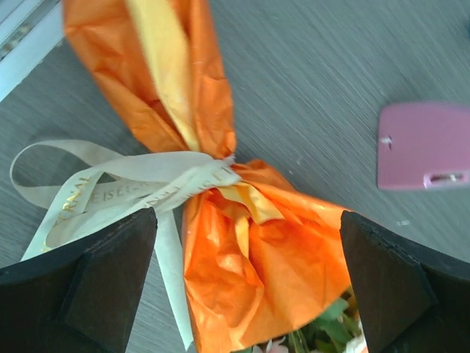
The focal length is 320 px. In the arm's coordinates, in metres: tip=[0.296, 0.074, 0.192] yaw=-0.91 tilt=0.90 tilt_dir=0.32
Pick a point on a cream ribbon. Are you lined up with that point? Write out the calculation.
Cream ribbon: pixel (160, 179)
Going straight down, the gripper lands at: (195, 196)
Error right in the picture ≈ -0.024 m
Error up in the picture ≈ 0.013 m
Picture right, in the arm's axes = (cos(yaw), sin(yaw)) = (cos(-0.91), sin(-0.91)) = (0.614, -0.790)
Picture up, in the arm's axes = (-sin(yaw), cos(yaw)) = (0.790, 0.614)
Move = error right × picture right + error up × picture up = -0.024 × (0.614, -0.790) + 0.013 × (0.790, 0.614) = (-0.004, 0.027) m
Goal = tip + move = (0.296, 0.074) + (-0.004, 0.027) = (0.292, 0.101) m
Distance to move = √((-0.004)² + 0.027²) = 0.027 m
Lined up (within 0.02 m)? 0.027 ≥ 0.02, so no
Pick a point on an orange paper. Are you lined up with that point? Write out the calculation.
Orange paper: pixel (266, 277)
Going straight down, the gripper lands at: (195, 196)
Error right in the picture ≈ 0.064 m
Error up in the picture ≈ -0.074 m
Picture right, in the arm's axes = (cos(yaw), sin(yaw)) = (cos(-0.91), sin(-0.91)) = (0.614, -0.790)
Picture up, in the arm's axes = (-sin(yaw), cos(yaw)) = (0.790, 0.614)
Move = error right × picture right + error up × picture up = 0.064 × (0.614, -0.790) + (-0.074) × (0.790, 0.614) = (-0.019, -0.096) m
Goal = tip + move = (0.296, 0.074) + (-0.019, -0.096) = (0.277, -0.022) m
Distance to move = √((-0.019)² + (-0.096)²) = 0.098 m
Lined up (within 0.02 m)? 0.098 ≥ 0.02, so no
